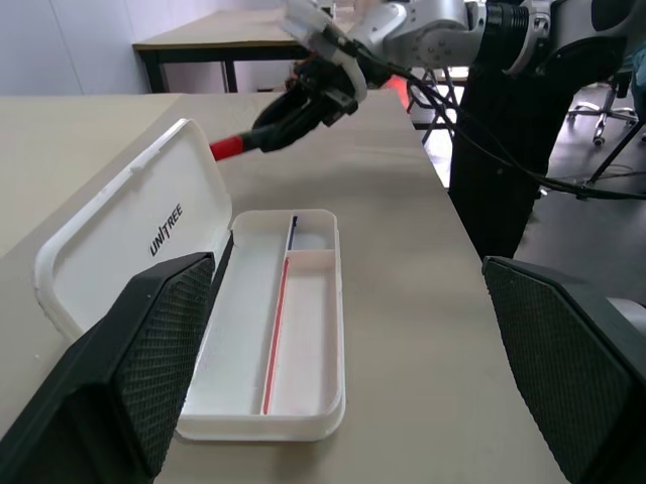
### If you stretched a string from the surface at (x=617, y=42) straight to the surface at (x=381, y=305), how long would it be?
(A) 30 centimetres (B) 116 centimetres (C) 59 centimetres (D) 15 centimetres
A

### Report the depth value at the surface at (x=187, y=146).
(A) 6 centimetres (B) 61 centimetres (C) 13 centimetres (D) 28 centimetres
D

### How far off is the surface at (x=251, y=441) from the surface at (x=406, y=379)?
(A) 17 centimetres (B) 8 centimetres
B

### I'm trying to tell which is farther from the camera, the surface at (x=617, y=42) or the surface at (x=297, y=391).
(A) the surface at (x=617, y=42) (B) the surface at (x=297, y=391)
A

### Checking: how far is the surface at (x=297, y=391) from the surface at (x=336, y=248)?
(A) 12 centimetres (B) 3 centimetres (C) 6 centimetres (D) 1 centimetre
A

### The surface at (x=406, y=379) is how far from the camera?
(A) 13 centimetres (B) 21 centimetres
B

